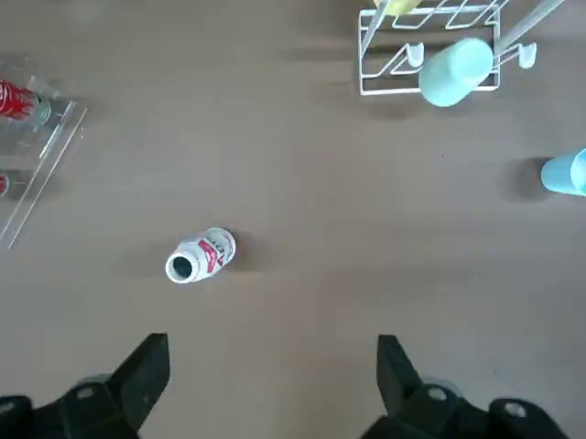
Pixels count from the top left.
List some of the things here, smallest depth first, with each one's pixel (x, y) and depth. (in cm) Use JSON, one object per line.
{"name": "light blue cup", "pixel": [456, 70], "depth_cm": 43.6}
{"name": "white plastic bottle", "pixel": [198, 258], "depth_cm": 44.7}
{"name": "red soda bottle", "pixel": [16, 102], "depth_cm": 50.6}
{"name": "light blue cup", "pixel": [566, 175], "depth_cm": 53.8}
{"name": "white dish rack", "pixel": [455, 20], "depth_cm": 58.3}
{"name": "clear plastic bin", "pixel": [29, 155], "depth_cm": 60.7}

